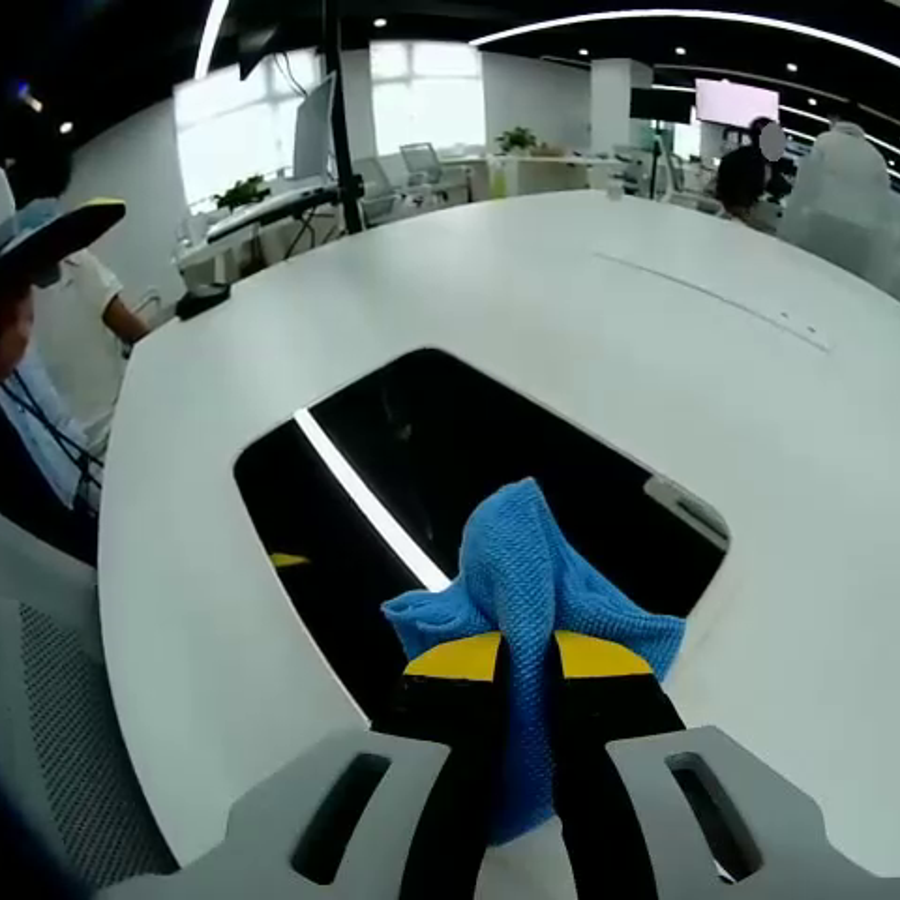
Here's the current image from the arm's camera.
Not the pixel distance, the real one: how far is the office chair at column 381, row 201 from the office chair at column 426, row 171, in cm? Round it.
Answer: 130
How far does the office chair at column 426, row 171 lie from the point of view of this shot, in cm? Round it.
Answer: 309
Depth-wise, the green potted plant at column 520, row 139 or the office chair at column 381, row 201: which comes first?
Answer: office chair
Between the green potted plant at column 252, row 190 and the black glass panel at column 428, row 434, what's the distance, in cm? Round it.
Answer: 287
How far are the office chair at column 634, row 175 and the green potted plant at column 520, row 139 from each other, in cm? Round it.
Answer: 125
